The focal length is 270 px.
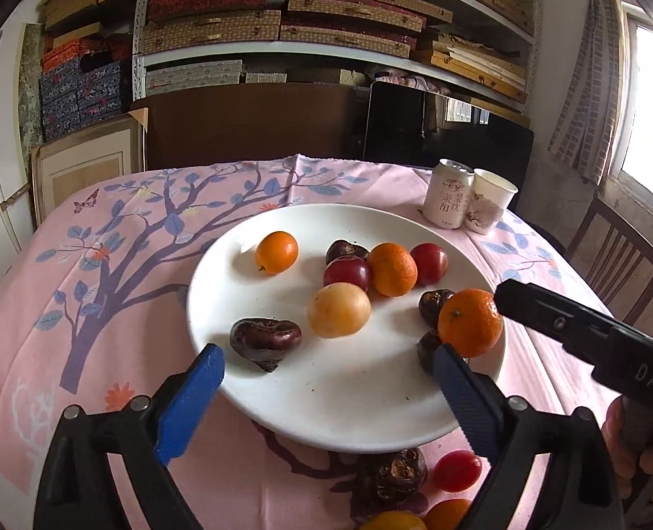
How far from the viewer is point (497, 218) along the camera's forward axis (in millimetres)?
346

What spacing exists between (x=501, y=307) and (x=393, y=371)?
3.72 inches

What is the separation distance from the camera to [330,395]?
0.160 m

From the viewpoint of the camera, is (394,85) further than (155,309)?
Yes

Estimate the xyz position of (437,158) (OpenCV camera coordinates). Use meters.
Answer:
(0.479, -0.466, 1.056)

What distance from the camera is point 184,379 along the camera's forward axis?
0.075 meters

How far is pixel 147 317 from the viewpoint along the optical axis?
194 millimetres

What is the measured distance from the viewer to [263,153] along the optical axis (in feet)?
3.244

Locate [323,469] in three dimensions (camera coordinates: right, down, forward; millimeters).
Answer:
(-2, 119, 128)

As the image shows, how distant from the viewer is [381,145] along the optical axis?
99.0 cm

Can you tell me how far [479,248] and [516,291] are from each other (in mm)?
257

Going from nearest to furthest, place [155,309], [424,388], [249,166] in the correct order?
[424,388], [155,309], [249,166]

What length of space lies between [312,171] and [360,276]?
31.2 cm

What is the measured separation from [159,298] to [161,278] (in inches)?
1.06

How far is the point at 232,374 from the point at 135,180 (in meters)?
0.442

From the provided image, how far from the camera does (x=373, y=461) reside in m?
0.119

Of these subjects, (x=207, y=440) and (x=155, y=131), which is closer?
(x=207, y=440)

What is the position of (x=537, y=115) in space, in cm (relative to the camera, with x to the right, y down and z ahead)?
(115.0, -83.1, 99.2)

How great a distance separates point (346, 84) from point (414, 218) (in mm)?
892

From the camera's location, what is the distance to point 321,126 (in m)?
0.976

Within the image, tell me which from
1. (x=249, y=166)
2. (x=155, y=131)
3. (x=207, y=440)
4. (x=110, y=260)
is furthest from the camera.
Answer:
(x=155, y=131)

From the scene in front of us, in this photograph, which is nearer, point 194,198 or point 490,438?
point 490,438

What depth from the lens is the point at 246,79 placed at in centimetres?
85.7
